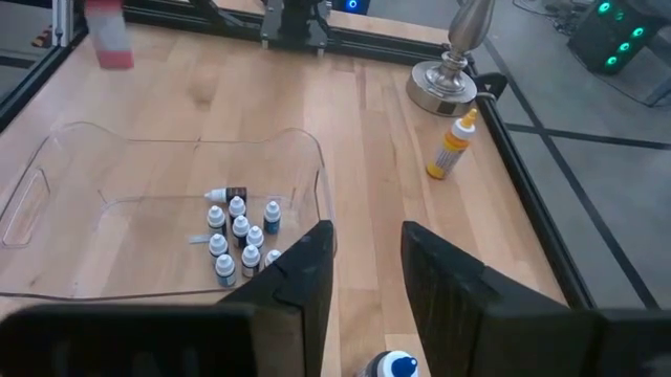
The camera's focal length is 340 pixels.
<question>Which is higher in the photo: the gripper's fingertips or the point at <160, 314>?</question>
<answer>In the photo, the gripper's fingertips appear higher than the point at <160, 314>.</answer>
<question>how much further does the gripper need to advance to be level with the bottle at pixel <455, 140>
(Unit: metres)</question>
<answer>Approximately 0.355 m.</answer>
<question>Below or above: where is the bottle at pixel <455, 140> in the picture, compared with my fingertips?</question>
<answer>In the picture, the bottle at pixel <455, 140> is above the fingertips.</answer>
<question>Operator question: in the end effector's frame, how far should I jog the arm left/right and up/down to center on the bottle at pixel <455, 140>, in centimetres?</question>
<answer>Move the gripper 14.8 cm to the right and 4.4 cm down.</answer>
